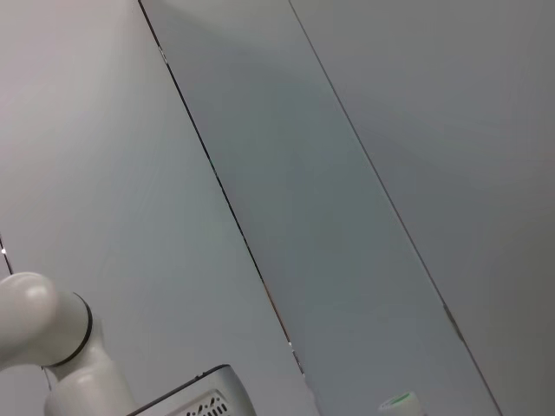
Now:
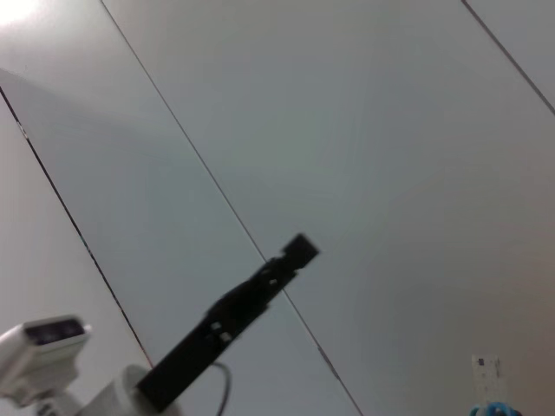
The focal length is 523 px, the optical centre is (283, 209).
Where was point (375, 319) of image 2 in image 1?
[516, 285]
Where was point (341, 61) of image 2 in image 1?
out of view
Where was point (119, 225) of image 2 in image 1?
[247, 156]
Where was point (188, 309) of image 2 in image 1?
[308, 247]
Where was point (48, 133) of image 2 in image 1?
[187, 59]
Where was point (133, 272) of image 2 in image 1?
[257, 204]
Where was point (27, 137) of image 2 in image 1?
[167, 62]
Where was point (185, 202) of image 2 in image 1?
[314, 138]
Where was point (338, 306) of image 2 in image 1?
[472, 266]
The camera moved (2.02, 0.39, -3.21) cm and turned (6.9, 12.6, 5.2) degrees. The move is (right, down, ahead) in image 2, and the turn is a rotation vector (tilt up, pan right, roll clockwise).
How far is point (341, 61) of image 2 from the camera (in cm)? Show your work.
Match in image 1: out of view, so can't triangulate
Estimated depth ≈ 59.2 cm
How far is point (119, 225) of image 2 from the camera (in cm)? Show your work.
Match in image 1: (247, 156)
Lens distortion: small
Without the rotation = (247, 156) rotated by (-6.9, -12.6, -5.2) degrees = (126, 227)
Parallax in x = 126 - 119 = 7 px, too small to triangulate
Estimated depth ≈ 94.9 cm
